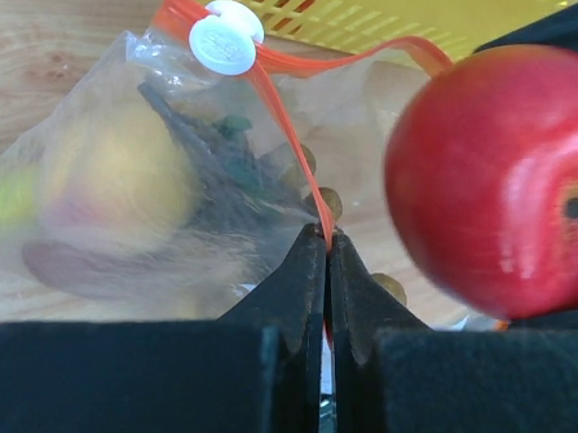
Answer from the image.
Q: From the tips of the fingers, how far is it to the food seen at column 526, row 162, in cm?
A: 6.1 centimetres
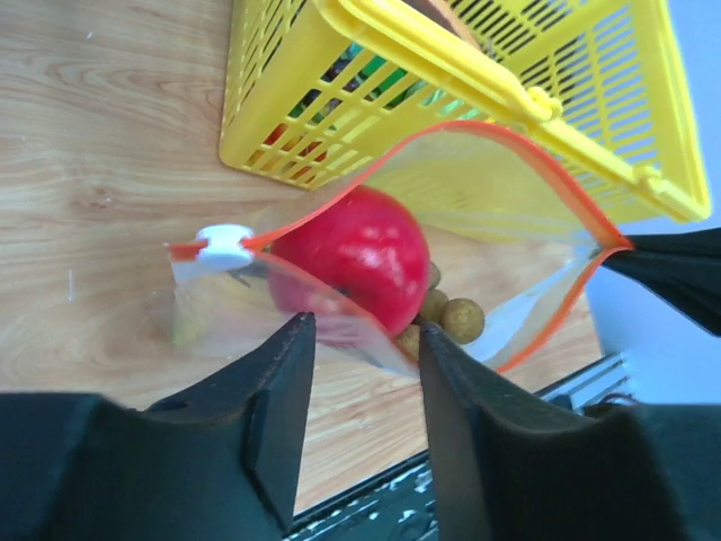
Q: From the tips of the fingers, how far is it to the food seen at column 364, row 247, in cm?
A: 5.3 centimetres
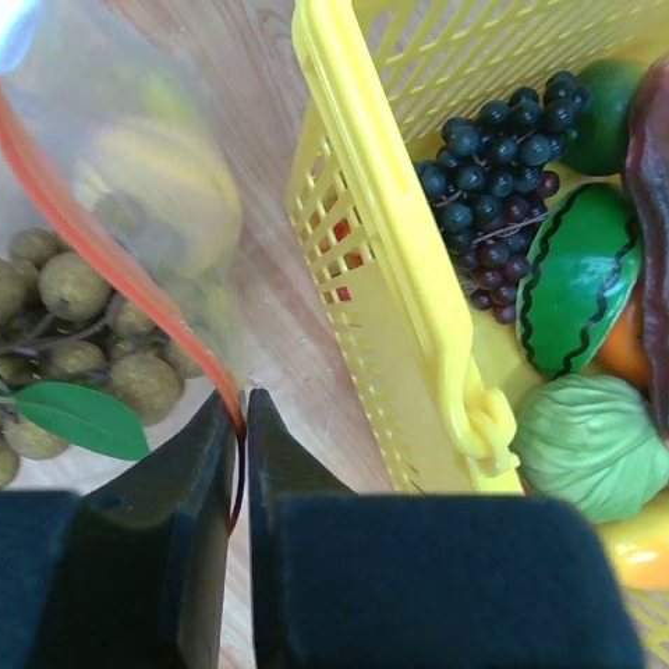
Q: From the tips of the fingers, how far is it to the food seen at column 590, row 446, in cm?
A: 29.3 centimetres
